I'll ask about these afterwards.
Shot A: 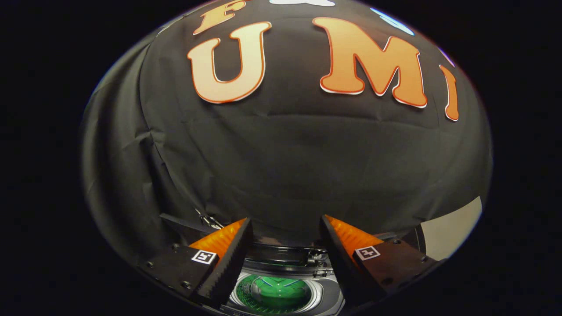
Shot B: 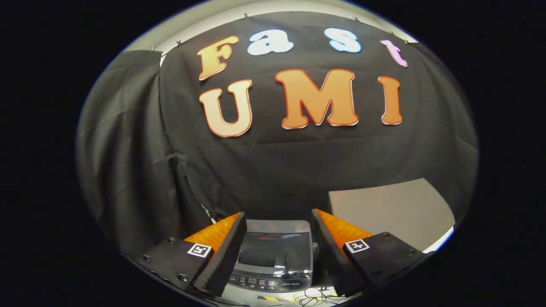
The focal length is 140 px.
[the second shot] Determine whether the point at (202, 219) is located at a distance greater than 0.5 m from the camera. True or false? true
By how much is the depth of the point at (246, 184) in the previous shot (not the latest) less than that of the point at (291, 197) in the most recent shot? 0.208 m
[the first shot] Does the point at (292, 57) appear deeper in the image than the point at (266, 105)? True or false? false
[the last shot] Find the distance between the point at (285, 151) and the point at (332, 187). 0.351 m
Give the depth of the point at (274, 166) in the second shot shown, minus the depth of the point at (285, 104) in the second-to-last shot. 0.352 m
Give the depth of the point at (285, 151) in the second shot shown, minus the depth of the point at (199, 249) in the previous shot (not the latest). 0.592 m
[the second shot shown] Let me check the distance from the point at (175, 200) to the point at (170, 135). 0.441 m
